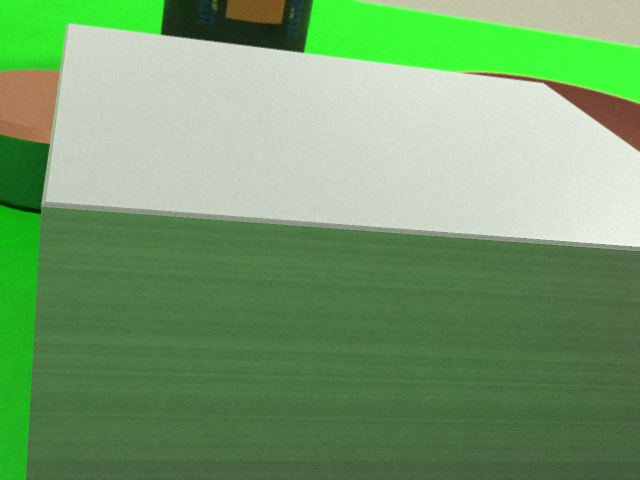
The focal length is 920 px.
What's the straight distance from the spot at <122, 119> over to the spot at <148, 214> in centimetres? 5.5 cm
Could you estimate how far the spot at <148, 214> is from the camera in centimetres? 18.8 cm
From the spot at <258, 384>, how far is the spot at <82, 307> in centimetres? 4.5 cm
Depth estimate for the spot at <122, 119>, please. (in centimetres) 23.4 cm
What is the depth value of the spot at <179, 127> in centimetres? 23.7 cm
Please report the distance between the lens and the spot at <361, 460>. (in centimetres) 23.0 cm
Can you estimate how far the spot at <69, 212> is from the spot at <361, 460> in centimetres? 9.8 cm
